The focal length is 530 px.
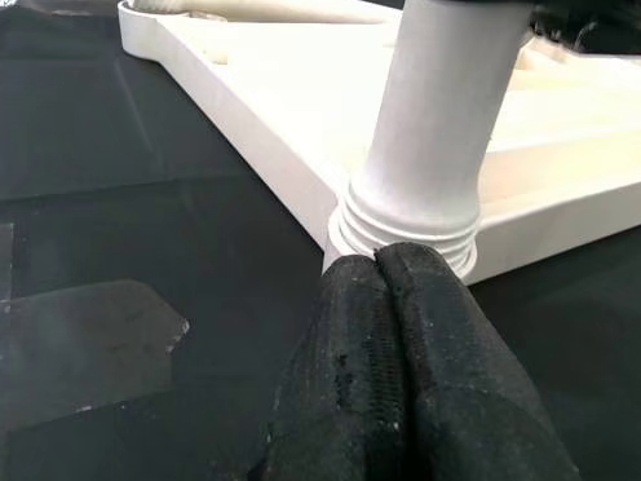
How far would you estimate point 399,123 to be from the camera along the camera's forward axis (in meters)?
0.141

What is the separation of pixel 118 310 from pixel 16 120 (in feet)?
0.507

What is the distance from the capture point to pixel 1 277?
18.9 centimetres

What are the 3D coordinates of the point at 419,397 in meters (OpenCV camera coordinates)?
(0.011, 0.018, 0.061)

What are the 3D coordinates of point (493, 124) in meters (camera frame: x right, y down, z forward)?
(0.047, -0.032, 0.142)

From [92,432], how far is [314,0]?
1.162ft

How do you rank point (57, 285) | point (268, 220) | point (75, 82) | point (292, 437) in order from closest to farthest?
point (292, 437), point (57, 285), point (268, 220), point (75, 82)

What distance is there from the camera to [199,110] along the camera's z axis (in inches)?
12.10

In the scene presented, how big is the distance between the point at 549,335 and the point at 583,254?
0.062m

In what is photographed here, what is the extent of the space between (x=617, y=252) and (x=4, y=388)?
0.251 m

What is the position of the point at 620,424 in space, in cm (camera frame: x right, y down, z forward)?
(9.9, 6.1, 17.3)

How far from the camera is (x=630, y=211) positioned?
0.809ft

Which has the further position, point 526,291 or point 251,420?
point 526,291

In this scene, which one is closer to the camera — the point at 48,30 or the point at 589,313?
the point at 589,313

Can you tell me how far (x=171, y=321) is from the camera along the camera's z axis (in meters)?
0.183

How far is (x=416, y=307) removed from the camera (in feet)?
0.237

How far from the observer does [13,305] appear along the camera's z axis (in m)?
0.180

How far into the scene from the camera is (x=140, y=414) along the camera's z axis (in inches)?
6.08

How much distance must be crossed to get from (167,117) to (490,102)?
21.4cm

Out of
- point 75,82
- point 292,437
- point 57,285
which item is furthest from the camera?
point 75,82

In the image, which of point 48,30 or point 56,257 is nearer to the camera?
point 56,257

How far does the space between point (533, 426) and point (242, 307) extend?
14.4cm

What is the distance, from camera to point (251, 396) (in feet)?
0.536
